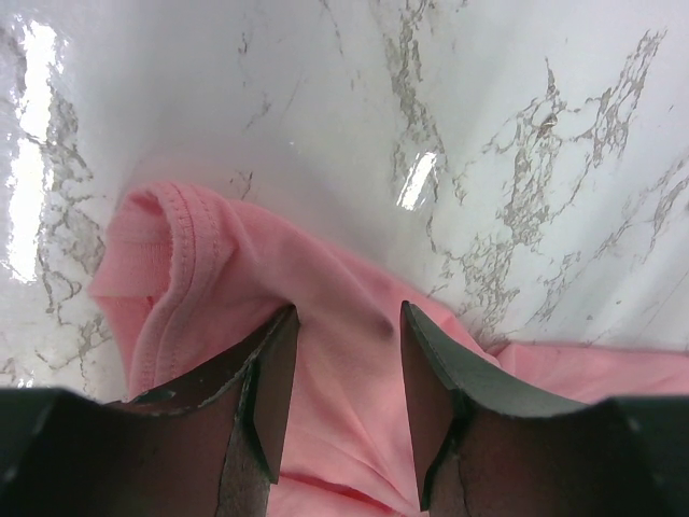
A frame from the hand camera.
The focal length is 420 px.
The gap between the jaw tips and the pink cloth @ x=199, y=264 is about fifty-six millimetres.
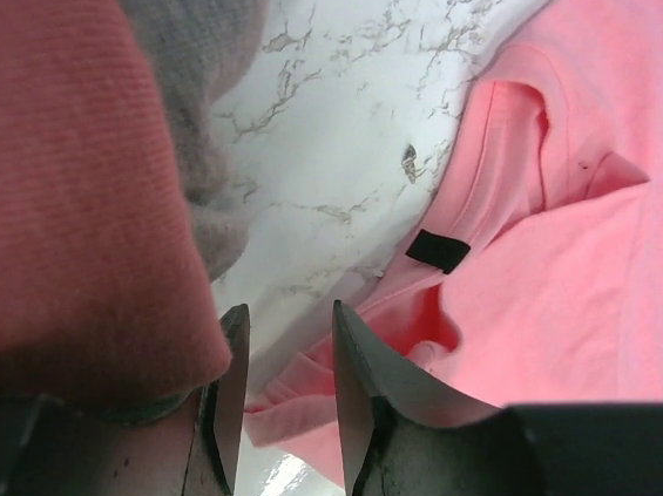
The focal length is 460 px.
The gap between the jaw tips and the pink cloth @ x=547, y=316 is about one hundred forty millimetres.
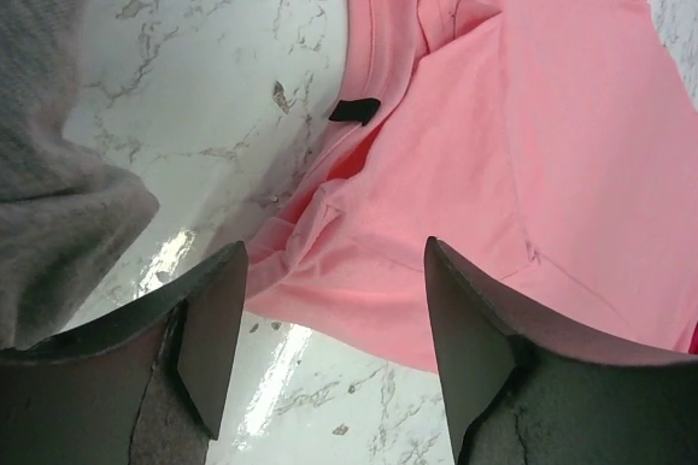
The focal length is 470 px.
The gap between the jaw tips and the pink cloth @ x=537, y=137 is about two hundred forty millimetres.
